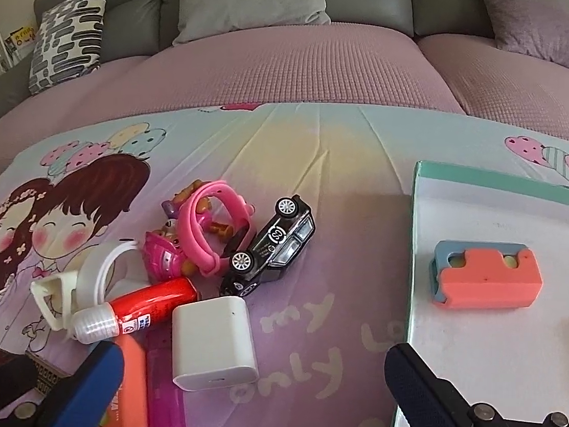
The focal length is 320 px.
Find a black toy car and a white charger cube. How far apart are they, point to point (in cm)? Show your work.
Black toy car: at (272, 249), depth ~ 17.4 cm
White charger cube: at (213, 344), depth ~ 14.8 cm
Difference across the image ~ 5.5 cm
Depth difference = 17.4 - 14.8 = 2.6 cm
Total distance = sqrt(difference across the image**2 + depth difference**2) = sqrt(5.5**2 + 2.6**2) = 6.1 cm
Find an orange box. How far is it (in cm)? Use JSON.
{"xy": [123, 403], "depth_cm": 13.8}
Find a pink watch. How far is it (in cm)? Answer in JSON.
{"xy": [215, 223], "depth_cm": 22.2}
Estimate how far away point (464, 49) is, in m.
0.447
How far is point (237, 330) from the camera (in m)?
0.152
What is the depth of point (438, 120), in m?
0.266
